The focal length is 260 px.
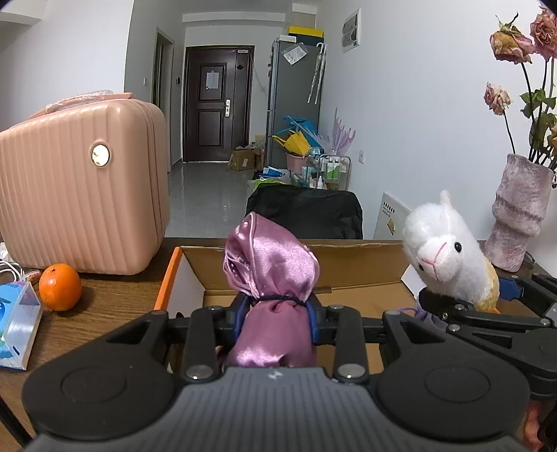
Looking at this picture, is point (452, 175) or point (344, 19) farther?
point (344, 19)

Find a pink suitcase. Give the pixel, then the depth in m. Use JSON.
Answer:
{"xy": [80, 188], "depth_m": 0.246}

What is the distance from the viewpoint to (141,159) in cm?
27.0

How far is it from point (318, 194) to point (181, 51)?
4077 mm

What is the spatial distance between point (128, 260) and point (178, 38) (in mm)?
4346

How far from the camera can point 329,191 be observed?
3.641 ft

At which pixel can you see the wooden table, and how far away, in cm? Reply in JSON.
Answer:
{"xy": [104, 313], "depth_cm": 25.9}

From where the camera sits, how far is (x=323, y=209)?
3.632 ft

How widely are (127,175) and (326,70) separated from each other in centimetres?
271.2

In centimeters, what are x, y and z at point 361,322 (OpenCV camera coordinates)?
(3.2, 3.4, 9.1)

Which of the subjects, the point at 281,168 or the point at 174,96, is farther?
the point at 174,96

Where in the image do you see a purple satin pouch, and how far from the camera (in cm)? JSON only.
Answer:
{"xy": [270, 275], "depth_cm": 13.1}

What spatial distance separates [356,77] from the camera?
1.645 m

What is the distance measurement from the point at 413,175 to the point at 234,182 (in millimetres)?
2675

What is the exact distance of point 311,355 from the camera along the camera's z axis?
0.098m

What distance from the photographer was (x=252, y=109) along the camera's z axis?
4.127 m

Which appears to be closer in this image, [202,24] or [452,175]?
[452,175]

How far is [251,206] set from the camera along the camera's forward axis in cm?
110.3

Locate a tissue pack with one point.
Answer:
(16, 320)

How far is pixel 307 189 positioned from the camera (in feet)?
3.758

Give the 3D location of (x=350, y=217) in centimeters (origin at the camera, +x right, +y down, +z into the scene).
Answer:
(32.0, -6.7, 110.2)

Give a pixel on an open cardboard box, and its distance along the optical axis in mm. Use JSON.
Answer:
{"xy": [362, 268], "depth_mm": 333}
